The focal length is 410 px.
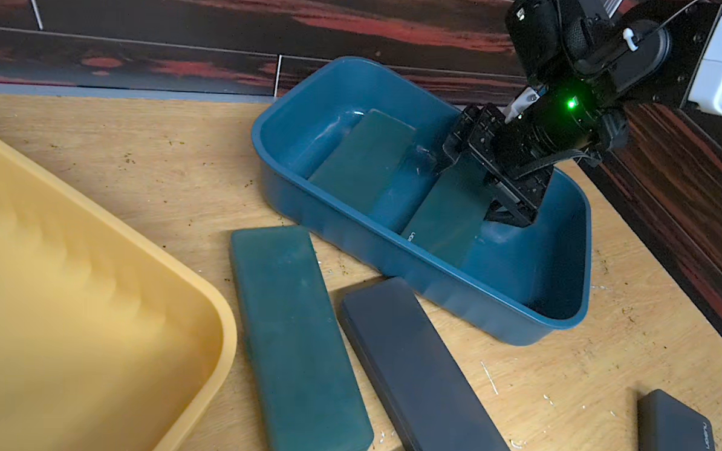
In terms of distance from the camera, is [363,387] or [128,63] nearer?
[363,387]

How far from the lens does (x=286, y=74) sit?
541 millimetres

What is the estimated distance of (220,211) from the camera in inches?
15.95

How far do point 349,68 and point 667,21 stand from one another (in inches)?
12.96

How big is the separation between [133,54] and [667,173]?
729 mm

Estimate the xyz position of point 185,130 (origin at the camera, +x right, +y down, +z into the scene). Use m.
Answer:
(-0.181, -0.091, 0.463)

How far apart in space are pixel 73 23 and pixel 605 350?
61.6 centimetres

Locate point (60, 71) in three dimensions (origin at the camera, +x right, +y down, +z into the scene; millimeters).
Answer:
(-288, -138, 445)

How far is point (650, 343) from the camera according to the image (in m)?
0.45

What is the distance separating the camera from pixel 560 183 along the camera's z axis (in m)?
0.49

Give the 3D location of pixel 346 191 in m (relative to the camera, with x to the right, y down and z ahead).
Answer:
(-0.012, -0.031, 0.426)

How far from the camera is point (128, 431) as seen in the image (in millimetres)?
268

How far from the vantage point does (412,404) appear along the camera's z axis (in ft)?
1.00

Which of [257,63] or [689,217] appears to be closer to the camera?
[257,63]

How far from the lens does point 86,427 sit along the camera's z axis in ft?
0.87

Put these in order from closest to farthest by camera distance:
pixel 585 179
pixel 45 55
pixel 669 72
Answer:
pixel 669 72 < pixel 45 55 < pixel 585 179

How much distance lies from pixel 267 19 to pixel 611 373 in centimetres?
52.5

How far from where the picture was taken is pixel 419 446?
0.944 feet

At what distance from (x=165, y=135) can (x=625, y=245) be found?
614 mm

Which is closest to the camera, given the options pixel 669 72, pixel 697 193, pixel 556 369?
pixel 669 72

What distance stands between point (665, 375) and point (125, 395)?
52.8 cm

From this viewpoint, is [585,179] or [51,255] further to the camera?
[585,179]

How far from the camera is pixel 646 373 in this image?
416 mm
